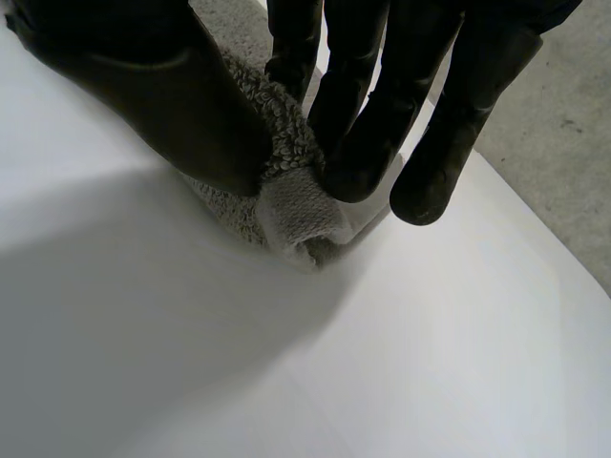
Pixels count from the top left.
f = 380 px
### Not the pixel distance, the real one: how far is the spot at (x=522, y=149) from the spot at (x=592, y=80)? [centimeters] Round it. Return JSON.
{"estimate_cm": 11}

### How far does the spot at (x=587, y=290) lie from the point of view of this shot? [centimeters] Round it. Return JSON.
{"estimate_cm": 46}

### the spot at (x=592, y=80) further from lens than the spot at (x=566, y=294)
Return JSON.
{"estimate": true}

### i need the depth for the spot at (x=563, y=154)
[centimeters] Round it. Return JSON.
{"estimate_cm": 52}

### The spot at (x=522, y=149) vs the spot at (x=527, y=228): how much deeper into the scene is the first? [centimeters] Round it. Return JSON.
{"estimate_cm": 8}

### i need the depth for the spot at (x=587, y=180)
[centimeters] Round it. Return JSON.
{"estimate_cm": 51}

